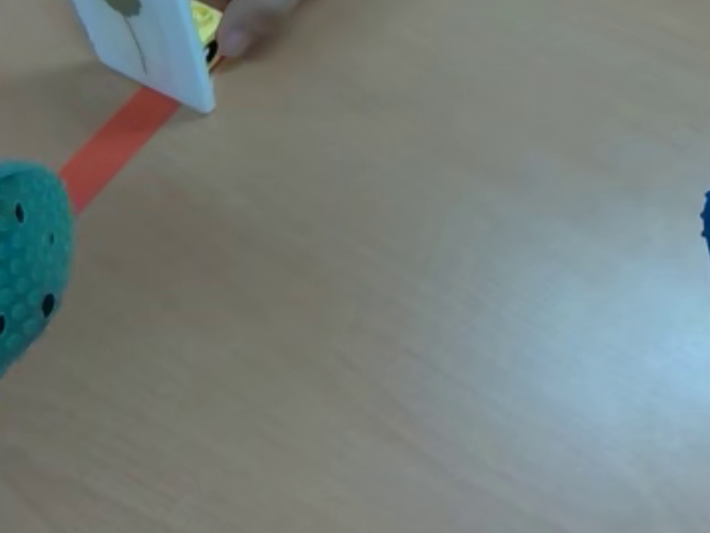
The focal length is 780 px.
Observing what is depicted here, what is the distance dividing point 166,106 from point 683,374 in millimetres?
238

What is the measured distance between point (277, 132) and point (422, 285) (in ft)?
0.302

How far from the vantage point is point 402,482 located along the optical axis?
0.279m

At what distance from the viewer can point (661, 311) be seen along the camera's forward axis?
0.967 feet

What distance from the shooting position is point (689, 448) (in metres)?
0.276

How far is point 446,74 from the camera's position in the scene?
34.1cm

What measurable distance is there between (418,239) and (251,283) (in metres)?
0.067

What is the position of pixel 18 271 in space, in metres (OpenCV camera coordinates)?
(-0.042, 0.000, 0.105)

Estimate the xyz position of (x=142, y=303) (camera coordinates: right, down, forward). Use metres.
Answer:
(-0.079, 0.013, 0.309)

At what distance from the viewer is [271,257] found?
1.027 ft

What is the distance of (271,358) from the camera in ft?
0.978

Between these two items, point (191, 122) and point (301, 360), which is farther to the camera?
point (191, 122)

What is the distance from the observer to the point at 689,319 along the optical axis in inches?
11.54

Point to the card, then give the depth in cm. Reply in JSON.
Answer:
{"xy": [130, 2], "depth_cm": 29.4}

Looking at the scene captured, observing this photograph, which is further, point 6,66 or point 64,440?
point 6,66

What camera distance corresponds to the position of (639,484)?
27.3 cm

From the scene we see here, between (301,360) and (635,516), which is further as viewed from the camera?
(301,360)

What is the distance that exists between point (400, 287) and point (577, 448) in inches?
3.47
